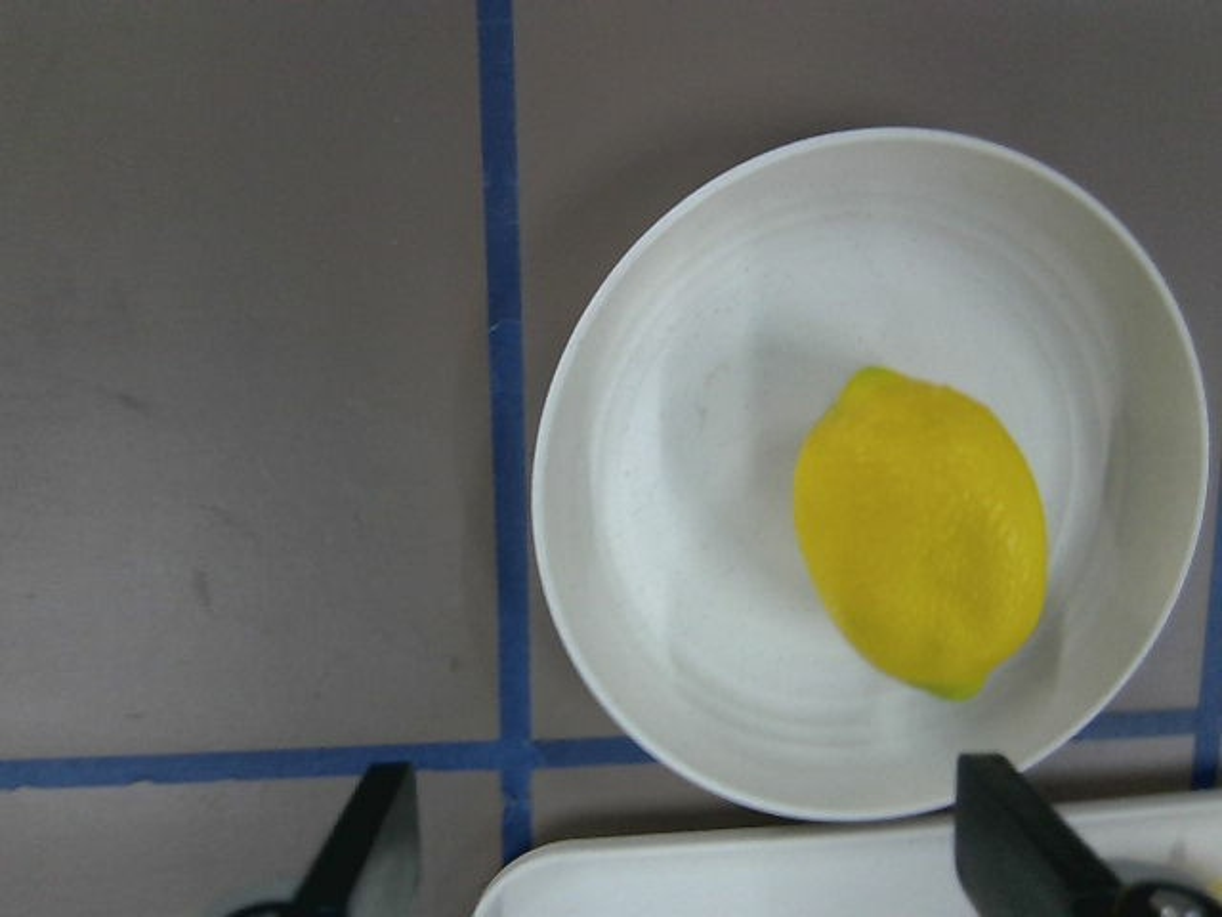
Q: width check, the lemon vs 16 centimetres: is it wider
Answer yes or no.
A: no
Q: i need the depth for the lemon
A: approx. 22 centimetres
